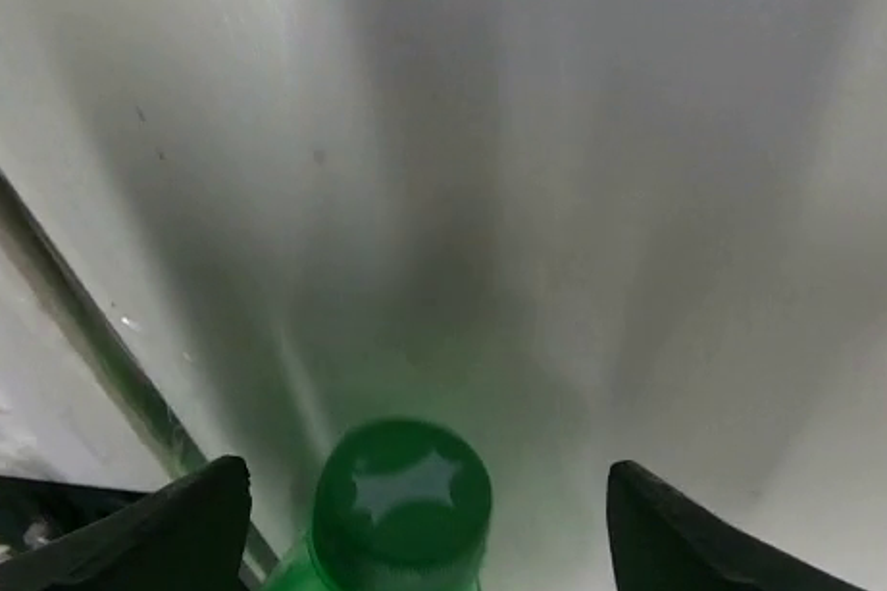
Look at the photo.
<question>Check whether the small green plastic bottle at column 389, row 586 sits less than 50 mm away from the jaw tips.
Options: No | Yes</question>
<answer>Yes</answer>
